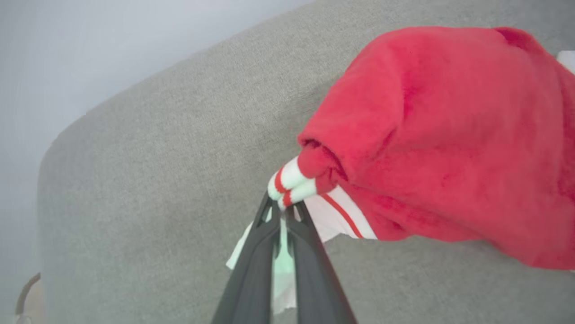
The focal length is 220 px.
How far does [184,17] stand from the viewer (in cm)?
34.4

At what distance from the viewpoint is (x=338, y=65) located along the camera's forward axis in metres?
0.23

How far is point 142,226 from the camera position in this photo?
0.22m

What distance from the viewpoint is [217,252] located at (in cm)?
20.1

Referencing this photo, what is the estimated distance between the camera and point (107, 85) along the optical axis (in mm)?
390

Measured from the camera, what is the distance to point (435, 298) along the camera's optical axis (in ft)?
0.54

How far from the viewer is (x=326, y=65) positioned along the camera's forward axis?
23.6cm

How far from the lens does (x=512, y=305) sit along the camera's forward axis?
15.7 centimetres

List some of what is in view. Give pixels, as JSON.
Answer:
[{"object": "striped cuff", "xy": [289, 182]}]

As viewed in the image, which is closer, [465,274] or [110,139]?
[465,274]

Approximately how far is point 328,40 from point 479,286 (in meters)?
0.27

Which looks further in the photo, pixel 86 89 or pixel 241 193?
pixel 86 89

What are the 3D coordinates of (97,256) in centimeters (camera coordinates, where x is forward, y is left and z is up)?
(22.5, 20.0, -10.7)

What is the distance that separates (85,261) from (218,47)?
0.953ft

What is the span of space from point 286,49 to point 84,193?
0.29 meters

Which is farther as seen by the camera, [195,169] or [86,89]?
[86,89]

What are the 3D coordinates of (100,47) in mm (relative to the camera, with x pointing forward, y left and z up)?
(330, 288, 169)

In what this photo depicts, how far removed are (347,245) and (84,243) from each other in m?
0.28
